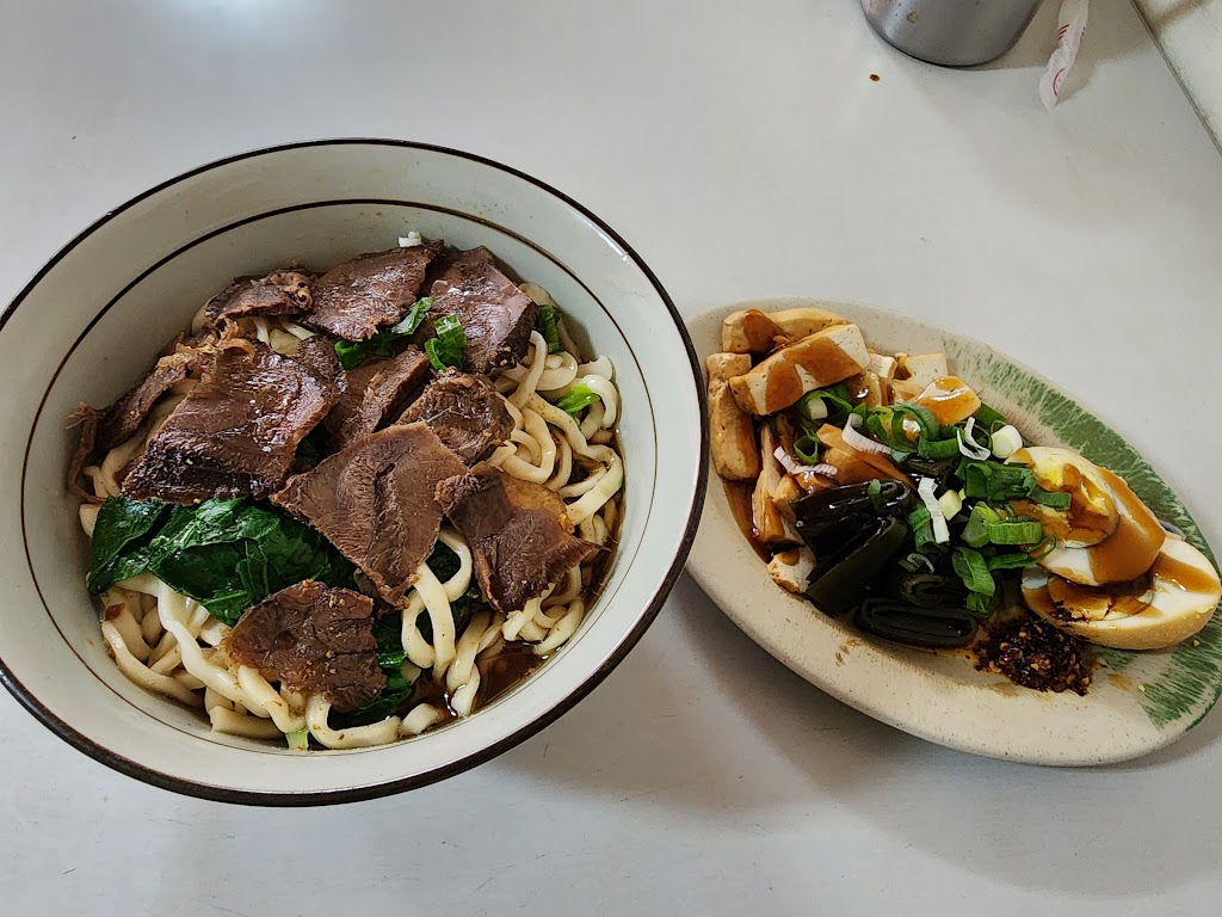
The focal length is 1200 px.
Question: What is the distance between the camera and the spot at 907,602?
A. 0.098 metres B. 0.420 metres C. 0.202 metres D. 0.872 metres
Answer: B.

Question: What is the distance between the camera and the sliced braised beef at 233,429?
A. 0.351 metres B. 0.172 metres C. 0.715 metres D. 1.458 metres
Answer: A.

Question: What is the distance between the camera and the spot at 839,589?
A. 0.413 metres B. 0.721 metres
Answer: A.

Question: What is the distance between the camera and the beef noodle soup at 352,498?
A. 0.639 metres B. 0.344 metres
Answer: B.

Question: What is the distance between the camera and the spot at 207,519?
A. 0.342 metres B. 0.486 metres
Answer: A.

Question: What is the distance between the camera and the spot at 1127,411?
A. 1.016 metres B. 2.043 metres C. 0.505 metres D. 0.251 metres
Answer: C.

